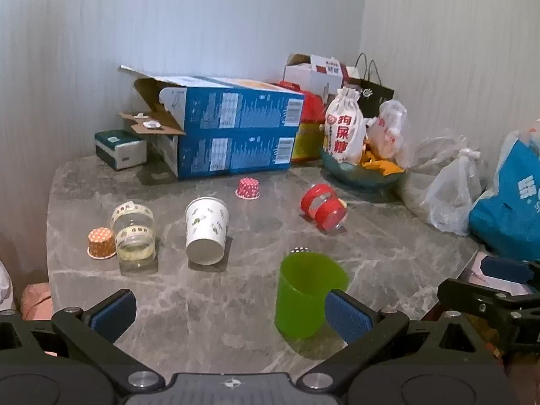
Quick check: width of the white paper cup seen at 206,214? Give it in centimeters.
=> 5.3 cm
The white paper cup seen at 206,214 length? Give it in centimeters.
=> 9.7 cm
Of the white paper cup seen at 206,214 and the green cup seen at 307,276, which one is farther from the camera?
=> the white paper cup
